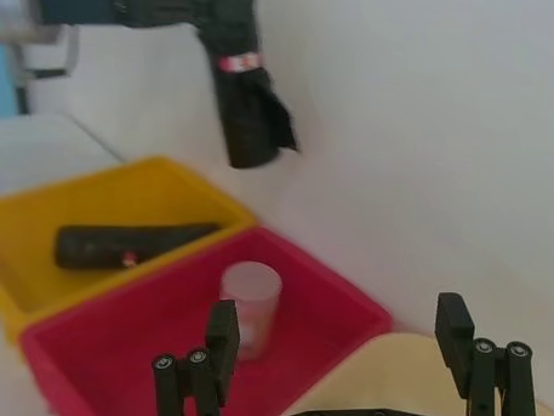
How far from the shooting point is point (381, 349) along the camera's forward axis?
0.38 meters

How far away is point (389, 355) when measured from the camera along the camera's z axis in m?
0.39

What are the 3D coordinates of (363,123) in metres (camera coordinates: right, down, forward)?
(0.073, -0.072, 0.398)

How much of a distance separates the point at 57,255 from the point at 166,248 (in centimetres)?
10.5

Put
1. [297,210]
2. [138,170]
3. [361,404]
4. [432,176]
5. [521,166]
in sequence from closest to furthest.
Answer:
1. [521,166]
2. [432,176]
3. [361,404]
4. [297,210]
5. [138,170]

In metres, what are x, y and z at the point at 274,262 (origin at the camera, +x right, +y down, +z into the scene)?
(-0.002, 0.055, 0.485)

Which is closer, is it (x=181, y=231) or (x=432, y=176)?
(x=432, y=176)

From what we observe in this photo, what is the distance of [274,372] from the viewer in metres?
0.43

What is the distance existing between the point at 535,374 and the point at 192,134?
43.8cm

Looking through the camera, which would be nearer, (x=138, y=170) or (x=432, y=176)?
(x=432, y=176)

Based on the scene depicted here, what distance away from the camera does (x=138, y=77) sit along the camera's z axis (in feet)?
2.09

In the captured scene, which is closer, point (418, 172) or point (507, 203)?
point (507, 203)

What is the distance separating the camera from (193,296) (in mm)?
467

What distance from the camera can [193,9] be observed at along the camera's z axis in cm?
32.9

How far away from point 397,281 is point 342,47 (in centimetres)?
20.8

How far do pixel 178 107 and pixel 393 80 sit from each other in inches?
12.09

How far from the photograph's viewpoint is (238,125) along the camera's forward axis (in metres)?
0.38

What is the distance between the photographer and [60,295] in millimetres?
479

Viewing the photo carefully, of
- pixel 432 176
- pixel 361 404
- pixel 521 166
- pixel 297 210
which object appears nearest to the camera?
pixel 521 166

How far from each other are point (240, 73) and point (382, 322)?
236mm

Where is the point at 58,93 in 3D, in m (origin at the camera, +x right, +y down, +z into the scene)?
(-0.367, -0.193, 0.833)

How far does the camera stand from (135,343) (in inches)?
17.15

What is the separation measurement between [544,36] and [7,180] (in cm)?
64.1
